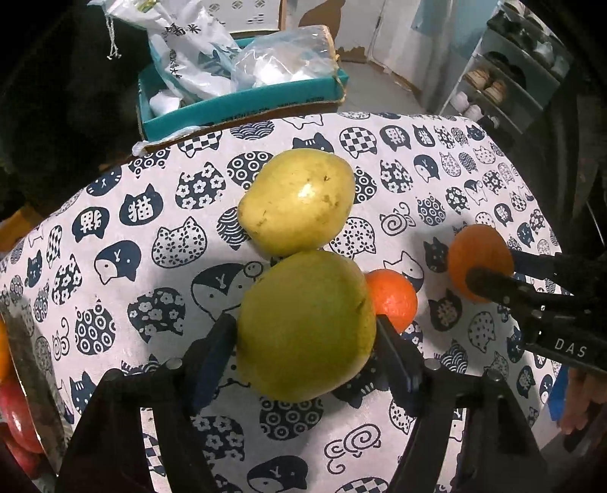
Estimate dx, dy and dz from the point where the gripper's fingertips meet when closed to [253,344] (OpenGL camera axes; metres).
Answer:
(-0.020, -0.003, 0.037)

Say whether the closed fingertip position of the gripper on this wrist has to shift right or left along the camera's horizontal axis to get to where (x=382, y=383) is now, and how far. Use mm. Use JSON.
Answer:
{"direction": "right", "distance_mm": 55}

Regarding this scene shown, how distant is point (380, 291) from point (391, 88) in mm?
1542

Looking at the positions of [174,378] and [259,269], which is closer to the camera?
[174,378]

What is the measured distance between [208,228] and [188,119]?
0.210m

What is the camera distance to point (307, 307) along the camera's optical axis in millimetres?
90

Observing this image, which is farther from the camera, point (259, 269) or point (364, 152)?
point (364, 152)

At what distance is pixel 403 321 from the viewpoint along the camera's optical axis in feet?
0.409

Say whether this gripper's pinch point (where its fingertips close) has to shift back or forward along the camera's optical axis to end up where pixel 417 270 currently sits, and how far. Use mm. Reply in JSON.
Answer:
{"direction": "forward", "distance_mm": 48}

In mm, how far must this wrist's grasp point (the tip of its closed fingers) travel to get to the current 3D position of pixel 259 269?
43

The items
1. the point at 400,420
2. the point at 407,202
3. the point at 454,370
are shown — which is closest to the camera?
the point at 400,420

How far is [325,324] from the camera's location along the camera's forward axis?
0.088 m

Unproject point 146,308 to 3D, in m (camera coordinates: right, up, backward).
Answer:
(-0.099, -0.033, -0.123)

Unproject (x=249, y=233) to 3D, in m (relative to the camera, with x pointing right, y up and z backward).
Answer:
(-0.030, 0.013, -0.129)

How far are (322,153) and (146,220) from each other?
135mm

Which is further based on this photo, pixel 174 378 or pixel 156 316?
pixel 156 316

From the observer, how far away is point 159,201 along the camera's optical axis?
5.99 inches

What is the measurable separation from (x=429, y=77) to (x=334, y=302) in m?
1.478

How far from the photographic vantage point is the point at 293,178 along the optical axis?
0.116 metres

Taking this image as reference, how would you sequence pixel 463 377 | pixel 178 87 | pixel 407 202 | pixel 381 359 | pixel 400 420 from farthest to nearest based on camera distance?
1. pixel 178 87
2. pixel 407 202
3. pixel 400 420
4. pixel 381 359
5. pixel 463 377

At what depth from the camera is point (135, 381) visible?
0.197ft

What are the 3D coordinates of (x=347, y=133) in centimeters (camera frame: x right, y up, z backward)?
(4.4, 11.9, -20.1)

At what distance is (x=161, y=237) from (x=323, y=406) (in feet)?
0.524

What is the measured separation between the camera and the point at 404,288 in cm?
12.8

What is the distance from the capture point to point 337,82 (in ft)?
1.035

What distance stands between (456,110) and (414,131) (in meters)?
0.945

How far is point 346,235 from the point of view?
0.180 metres
